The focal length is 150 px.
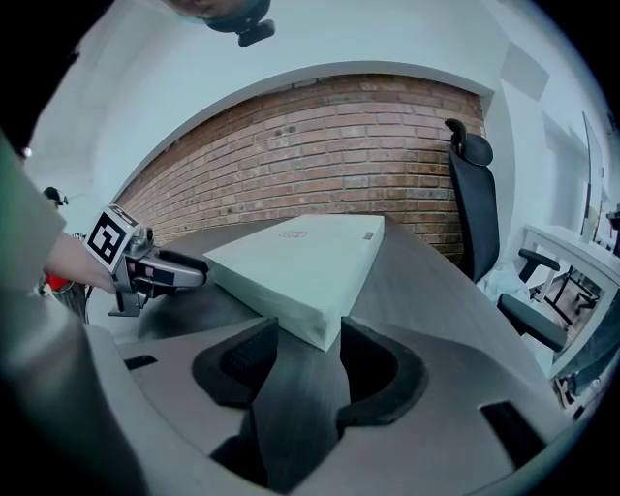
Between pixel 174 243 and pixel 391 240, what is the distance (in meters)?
1.04

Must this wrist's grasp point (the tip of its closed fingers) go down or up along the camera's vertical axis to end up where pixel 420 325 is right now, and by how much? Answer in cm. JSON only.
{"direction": "down", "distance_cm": 3.7}

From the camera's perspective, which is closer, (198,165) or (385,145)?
(385,145)

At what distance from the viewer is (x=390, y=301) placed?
169 mm

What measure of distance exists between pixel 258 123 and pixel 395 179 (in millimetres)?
749

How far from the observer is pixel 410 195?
60.5 centimetres

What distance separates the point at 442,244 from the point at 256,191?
42.78 inches

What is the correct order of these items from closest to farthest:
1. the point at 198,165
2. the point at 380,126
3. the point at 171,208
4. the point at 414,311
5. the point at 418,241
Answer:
the point at 414,311
the point at 418,241
the point at 380,126
the point at 198,165
the point at 171,208

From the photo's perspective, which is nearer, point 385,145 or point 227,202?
point 385,145

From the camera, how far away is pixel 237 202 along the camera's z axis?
809 mm

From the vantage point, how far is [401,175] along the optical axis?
1.913 feet

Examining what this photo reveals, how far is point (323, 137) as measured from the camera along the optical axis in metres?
0.59

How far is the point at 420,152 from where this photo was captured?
20.35 inches

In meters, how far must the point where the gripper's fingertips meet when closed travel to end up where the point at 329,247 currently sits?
0.11

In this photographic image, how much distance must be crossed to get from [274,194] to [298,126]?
0.36 metres

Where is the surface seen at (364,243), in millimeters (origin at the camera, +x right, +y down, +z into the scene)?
(80, -2, 194)

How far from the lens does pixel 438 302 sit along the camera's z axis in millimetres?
145

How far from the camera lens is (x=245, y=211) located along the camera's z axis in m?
0.82

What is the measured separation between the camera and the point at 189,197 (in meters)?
0.87

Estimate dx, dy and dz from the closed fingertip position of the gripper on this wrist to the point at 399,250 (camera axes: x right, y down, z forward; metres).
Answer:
(0.214, -0.041, 0.186)

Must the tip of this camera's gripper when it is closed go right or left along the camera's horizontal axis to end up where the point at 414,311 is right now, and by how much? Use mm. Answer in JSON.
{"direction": "right", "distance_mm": 138}

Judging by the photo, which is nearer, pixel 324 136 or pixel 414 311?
pixel 414 311

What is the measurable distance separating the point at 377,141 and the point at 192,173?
3.721 feet

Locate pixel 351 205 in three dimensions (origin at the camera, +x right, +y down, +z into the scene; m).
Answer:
(0.220, -0.193, 0.690)

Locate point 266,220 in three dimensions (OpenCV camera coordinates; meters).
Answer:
(-0.224, -0.139, 0.806)

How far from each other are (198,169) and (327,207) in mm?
885

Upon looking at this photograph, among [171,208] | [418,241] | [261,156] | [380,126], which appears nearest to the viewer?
[418,241]
